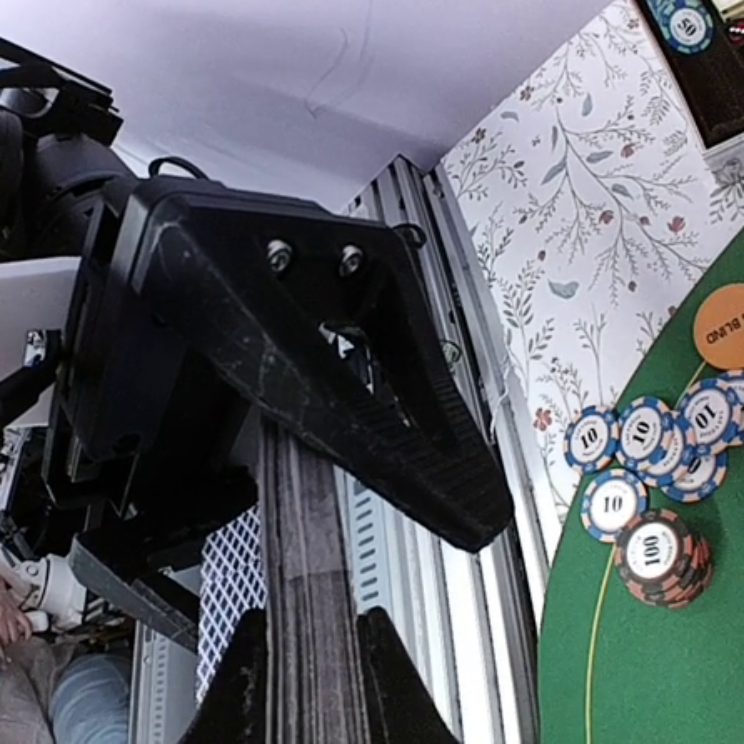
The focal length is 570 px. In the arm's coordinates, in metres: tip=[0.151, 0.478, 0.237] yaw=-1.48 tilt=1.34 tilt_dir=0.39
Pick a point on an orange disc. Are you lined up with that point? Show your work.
Orange disc: pixel (734, 331)
Spot straight below the gripper: (693, 651)
Offset right in the picture ≈ 0.083 m
Offset up in the picture ≈ 0.137 m
Picture right, in the arm's axes = (cos(yaw), sin(yaw)) = (cos(-1.48), sin(-1.48)) = (0.091, -0.996)
Picture up, in the arm's axes = (-sin(yaw), cos(yaw)) = (0.996, 0.091)
Move = offset right × picture right + offset up × picture up = 0.083 × (0.091, -0.996) + 0.137 × (0.996, 0.091) = (0.144, -0.070) m
New position = tip + move = (0.151, 0.478) + (0.144, -0.070) = (0.295, 0.408) m
Distance to move = √(0.144² + (-0.070)²) = 0.160 m
Lined up (within 0.02 m)? 0.160 ≥ 0.02, so no
